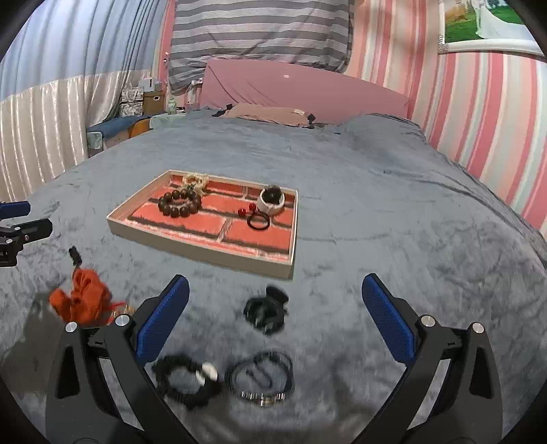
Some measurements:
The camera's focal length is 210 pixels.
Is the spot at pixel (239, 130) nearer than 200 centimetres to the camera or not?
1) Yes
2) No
1)
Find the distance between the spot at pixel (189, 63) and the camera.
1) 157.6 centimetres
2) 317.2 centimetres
1)
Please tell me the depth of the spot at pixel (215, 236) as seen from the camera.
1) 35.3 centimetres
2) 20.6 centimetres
1)
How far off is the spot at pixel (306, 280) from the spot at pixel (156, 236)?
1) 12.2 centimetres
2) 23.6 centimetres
2)
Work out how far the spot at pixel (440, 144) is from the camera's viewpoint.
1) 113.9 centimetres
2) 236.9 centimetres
1)
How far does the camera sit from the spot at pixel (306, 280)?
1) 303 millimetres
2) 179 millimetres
1)
